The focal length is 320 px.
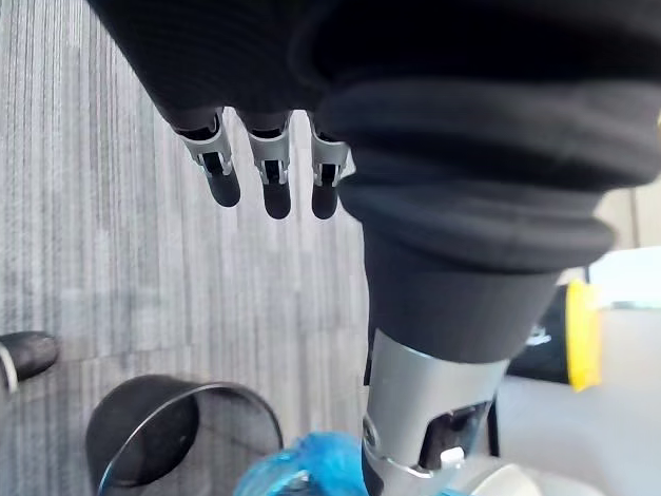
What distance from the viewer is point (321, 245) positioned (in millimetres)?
802

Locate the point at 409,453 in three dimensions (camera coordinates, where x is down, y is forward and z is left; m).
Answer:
(0.051, 0.077, -0.020)

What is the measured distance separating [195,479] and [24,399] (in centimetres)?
30.3

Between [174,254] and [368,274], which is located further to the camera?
[174,254]

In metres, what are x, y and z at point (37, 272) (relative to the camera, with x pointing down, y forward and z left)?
(0.036, 0.469, 0.418)

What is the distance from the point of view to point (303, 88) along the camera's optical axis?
6.6 centimetres

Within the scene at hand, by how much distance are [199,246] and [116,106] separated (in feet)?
0.871

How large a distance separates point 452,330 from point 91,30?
2.447ft

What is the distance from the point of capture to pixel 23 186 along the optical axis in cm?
47.4

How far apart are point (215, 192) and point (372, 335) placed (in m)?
0.136

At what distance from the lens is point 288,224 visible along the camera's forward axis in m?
0.746

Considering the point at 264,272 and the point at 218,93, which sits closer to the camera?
the point at 218,93

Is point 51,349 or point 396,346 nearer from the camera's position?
point 396,346

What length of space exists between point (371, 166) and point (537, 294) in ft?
0.132

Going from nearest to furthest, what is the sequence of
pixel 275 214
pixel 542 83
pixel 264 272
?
pixel 542 83, pixel 275 214, pixel 264 272

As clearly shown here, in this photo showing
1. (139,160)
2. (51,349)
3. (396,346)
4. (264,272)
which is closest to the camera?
(396,346)

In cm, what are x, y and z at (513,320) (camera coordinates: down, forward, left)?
(1.4, 6.1, -3.6)

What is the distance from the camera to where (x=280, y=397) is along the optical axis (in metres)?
0.691

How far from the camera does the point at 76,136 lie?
521mm

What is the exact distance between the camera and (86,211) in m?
0.515

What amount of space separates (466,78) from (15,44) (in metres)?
0.711

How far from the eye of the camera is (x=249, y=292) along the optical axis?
0.666 meters

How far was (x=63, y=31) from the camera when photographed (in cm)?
52.8
